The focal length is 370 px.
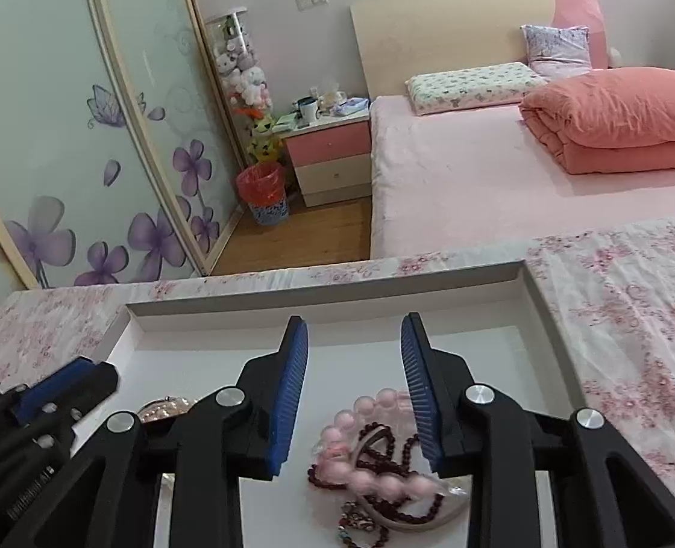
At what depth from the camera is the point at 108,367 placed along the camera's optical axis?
164mm

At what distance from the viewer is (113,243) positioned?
1.184 meters

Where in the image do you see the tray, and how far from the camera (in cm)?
(477, 323), 23.1 cm

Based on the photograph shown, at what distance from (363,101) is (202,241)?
1.094 meters

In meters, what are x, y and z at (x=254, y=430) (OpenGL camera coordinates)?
(-0.018, -0.033, -0.073)

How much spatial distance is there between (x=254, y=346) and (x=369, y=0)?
197.5 centimetres

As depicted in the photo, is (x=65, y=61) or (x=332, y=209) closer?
(x=65, y=61)

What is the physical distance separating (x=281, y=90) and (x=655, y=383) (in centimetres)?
219.8

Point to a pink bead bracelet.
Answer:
(386, 486)

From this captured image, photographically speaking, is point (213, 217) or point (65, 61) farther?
point (213, 217)

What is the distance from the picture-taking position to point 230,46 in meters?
1.634

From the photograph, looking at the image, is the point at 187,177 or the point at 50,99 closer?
the point at 50,99

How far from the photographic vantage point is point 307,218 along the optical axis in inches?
77.29

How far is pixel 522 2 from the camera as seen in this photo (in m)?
1.420

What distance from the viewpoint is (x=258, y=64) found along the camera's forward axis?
1.864m

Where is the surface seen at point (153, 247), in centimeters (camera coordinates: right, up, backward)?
(-76.8, 9.5, -142.1)

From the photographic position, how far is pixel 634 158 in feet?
2.515

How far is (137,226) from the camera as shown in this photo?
1325 millimetres

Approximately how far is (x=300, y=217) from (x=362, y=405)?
1836mm
